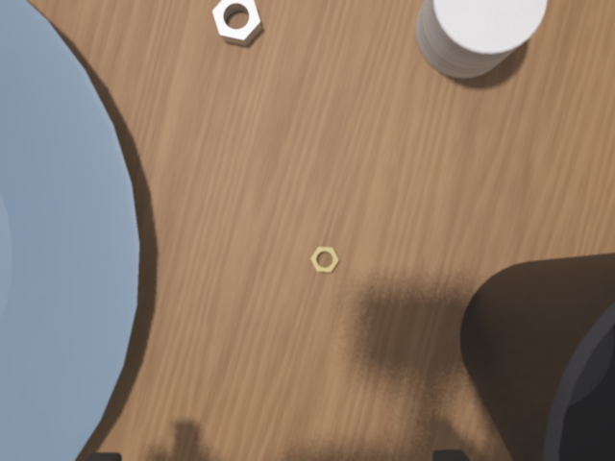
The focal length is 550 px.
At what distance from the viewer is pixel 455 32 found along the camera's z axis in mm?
186

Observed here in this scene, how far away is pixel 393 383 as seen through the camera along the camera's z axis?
0.733ft

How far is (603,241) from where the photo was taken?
0.725ft

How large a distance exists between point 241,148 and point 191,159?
2.1 cm

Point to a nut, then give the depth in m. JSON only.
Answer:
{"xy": [331, 265], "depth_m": 0.217}

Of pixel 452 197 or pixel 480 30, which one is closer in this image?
pixel 480 30

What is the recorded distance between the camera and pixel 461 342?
0.218 metres

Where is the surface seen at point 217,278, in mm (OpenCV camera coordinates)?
(-36, 19, 223)

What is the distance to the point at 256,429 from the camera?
0.736ft

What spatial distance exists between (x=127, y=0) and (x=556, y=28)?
17.2 cm

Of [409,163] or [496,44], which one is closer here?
[496,44]

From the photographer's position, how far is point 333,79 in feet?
0.724

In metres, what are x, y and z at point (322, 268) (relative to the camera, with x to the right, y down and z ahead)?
(0.006, 0.015, 0.217)

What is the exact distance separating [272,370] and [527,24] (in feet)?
0.522

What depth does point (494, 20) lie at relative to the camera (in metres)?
0.186

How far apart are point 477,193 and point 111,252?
0.145 m

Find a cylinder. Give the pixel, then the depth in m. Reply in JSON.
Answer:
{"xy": [474, 33], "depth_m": 0.186}

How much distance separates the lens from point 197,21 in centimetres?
22.1
